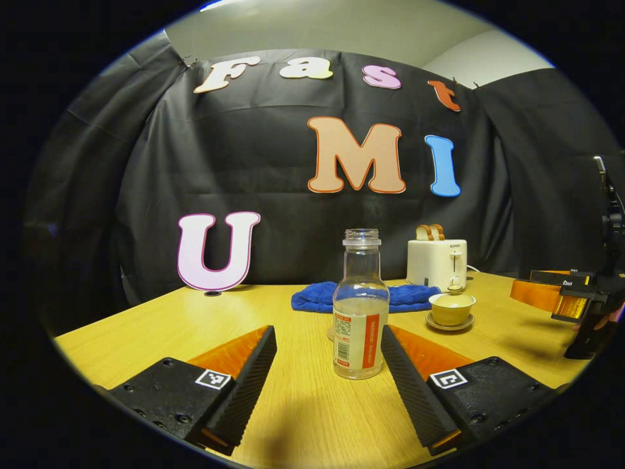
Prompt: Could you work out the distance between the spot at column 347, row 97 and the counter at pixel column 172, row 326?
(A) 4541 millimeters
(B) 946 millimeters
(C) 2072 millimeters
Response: B

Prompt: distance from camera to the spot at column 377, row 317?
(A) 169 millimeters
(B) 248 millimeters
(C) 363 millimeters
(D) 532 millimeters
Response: A

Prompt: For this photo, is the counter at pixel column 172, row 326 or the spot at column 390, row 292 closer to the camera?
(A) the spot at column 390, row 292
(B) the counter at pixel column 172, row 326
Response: B

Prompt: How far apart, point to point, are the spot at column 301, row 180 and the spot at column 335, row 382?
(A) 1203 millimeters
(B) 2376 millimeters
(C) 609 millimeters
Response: C

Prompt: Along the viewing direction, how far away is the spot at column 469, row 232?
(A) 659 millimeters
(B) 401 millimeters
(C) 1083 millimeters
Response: A

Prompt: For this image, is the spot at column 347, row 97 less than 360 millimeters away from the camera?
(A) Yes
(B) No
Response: B

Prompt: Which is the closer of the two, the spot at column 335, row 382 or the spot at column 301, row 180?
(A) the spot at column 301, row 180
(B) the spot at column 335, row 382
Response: B

